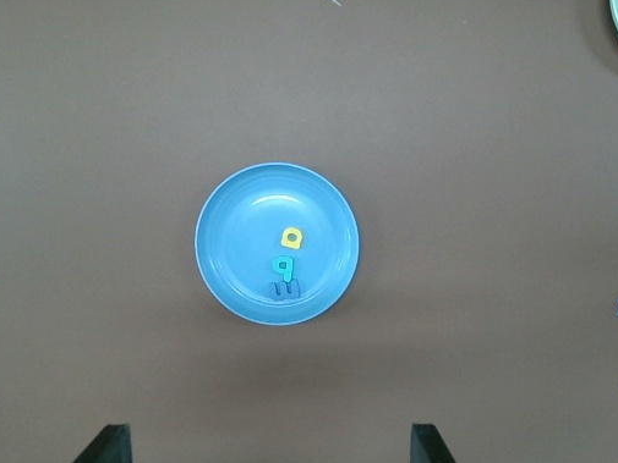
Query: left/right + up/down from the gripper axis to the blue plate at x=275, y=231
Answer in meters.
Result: The alignment correction needed for the blue plate at x=275, y=231 in the tool frame is 0.023 m to the left and 0.055 m up.
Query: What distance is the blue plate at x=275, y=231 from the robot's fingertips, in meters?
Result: The fingertips are 0.430 m from the blue plate at x=275, y=231.
